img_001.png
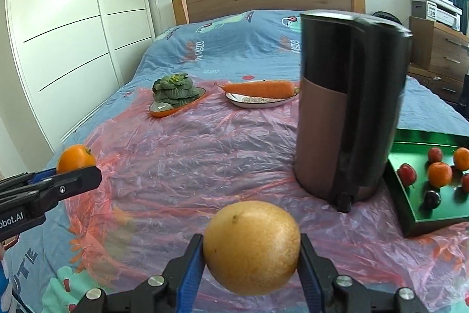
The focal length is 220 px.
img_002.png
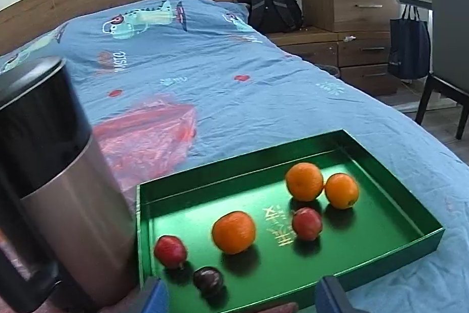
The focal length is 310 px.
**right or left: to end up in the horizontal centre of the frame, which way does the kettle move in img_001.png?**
Left

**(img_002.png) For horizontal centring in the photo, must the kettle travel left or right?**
Right

